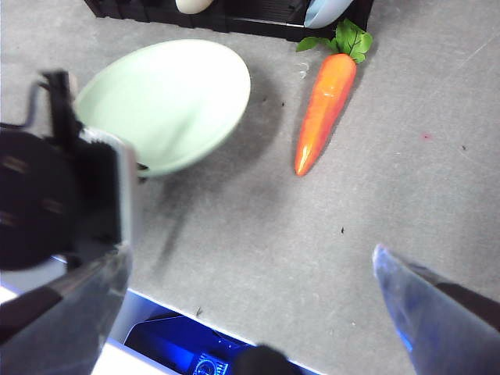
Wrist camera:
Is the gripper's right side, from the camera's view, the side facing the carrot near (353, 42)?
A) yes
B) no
A
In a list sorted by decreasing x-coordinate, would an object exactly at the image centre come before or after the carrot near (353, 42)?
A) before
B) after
B
